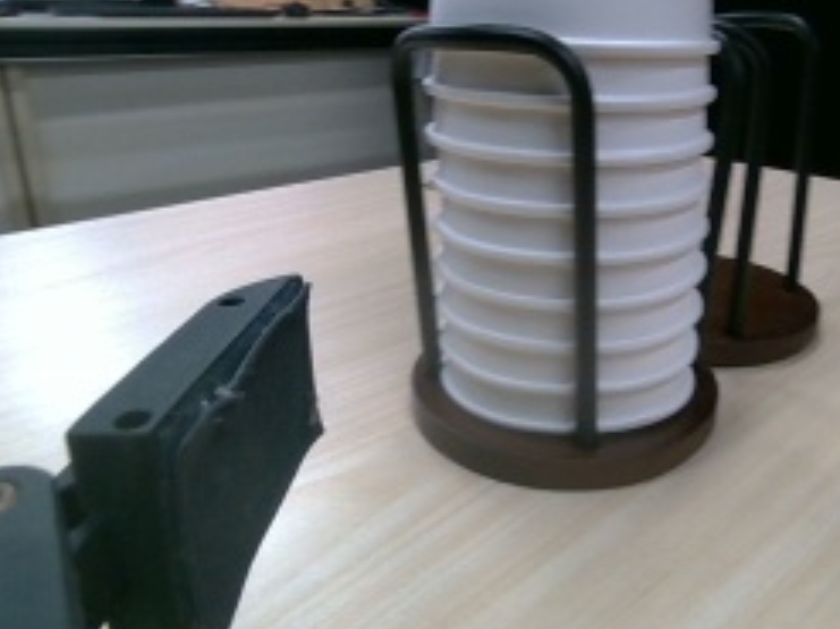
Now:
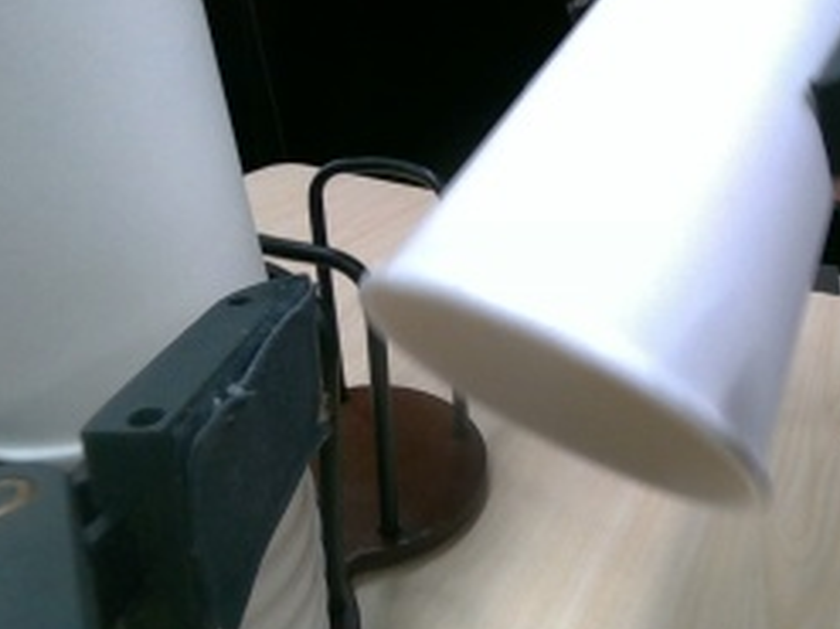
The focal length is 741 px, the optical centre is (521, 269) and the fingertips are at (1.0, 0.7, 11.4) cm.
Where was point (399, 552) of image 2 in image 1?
[743, 357]
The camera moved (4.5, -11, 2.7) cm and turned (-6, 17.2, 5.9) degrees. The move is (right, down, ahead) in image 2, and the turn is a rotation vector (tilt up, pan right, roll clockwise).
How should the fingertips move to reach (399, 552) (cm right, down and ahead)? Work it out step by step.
In image 1: (743, 357)
Lens distortion: small
With the camera's turn undone = (743, 357) rotated by (6, -17.2, -5.9) degrees = (517, 266)
Disparity in y = 266 − 552 = -286 px
Pixels from centre = 266 − 269 = -3 px
Depth = (focal length × move down − pixels from centre × move ahead) / disparity = (741 × (-11) − (-3) × 2.7) / (-286) = (-8151 − (-8.1)) / (-286) = -8142.9 / (-286) = 28.5 cm
Right of the camera = (x − centre x) × depth / focal length = (399 − 521) × 28.5 / 741 = -4.7 cm
Down from the camera = (y − centre y) × depth / focal length = (552 − 269) × 28.5 / 741 = 10.9 cm
From the fingertips = (right, down, depth) − fingertips = (-4.7, 10.9, 28.5) − (1.0, 0.7, 11.4) = (-5.7, 10.2, 17.1) cm
Is that point where the fingertips would close? no
